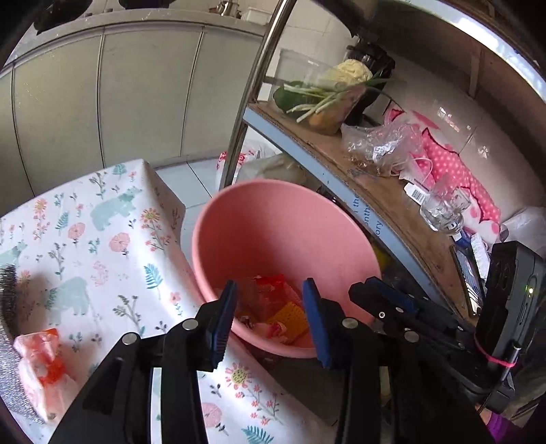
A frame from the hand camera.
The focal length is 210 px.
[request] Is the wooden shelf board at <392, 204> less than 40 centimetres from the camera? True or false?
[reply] True
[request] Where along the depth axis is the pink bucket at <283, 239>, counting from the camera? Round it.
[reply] 34 centimetres
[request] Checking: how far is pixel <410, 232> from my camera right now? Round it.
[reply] 27 centimetres
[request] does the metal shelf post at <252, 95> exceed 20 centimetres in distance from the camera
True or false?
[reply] True
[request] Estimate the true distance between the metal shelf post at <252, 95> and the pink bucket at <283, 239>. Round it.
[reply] 36 centimetres
